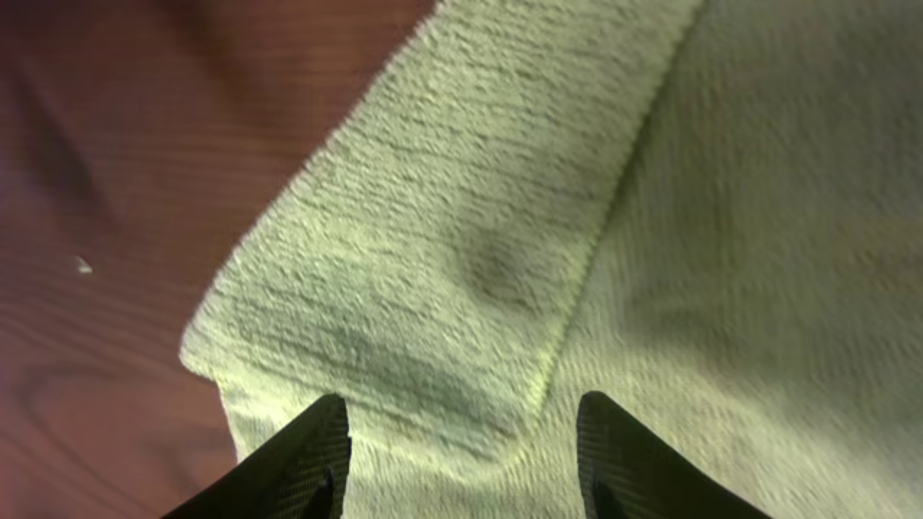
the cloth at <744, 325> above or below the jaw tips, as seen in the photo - above
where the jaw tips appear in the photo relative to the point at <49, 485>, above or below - above
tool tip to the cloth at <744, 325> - 7 cm
